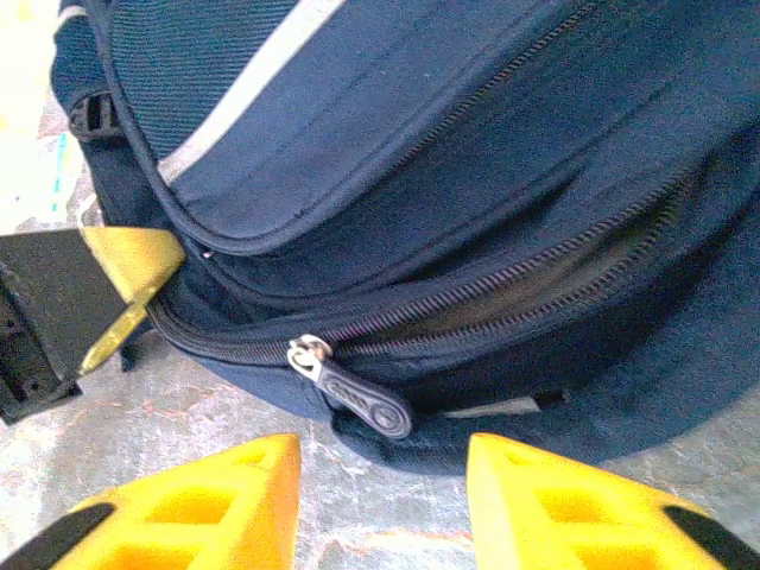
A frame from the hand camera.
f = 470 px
Cam-frame TCP up/down to face the bag at (476, 143) = Up
lateral gap from the gripper to the bag at (476, 143) = 27 mm to the right
forward fingertip travel left to the bag at (476, 143) = 73 mm
